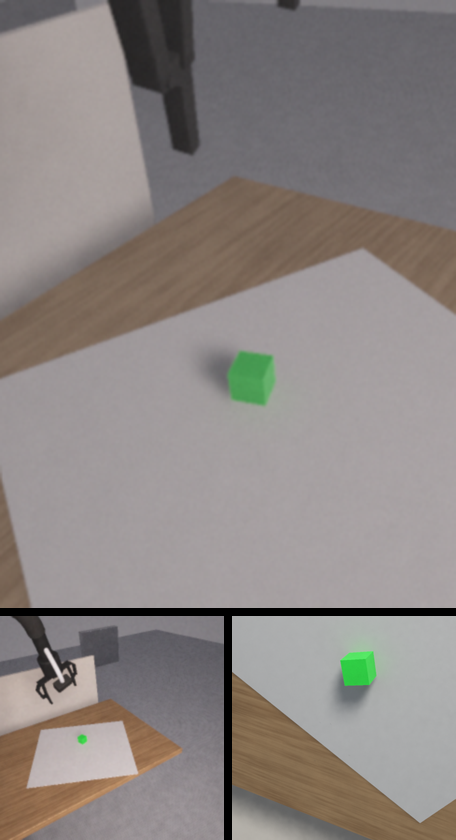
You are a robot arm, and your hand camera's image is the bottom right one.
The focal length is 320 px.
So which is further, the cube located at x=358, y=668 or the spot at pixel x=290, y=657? The spot at pixel x=290, y=657
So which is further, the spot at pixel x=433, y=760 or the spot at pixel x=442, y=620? The spot at pixel x=433, y=760
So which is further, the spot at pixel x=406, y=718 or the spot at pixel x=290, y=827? The spot at pixel x=290, y=827
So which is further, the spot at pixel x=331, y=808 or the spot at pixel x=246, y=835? The spot at pixel x=246, y=835
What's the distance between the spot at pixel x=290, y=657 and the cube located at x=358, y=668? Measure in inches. Around 4.3in
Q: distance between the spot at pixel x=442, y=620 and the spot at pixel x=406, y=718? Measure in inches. Around 5.1in
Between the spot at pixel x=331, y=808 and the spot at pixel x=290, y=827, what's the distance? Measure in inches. Around 11.7in
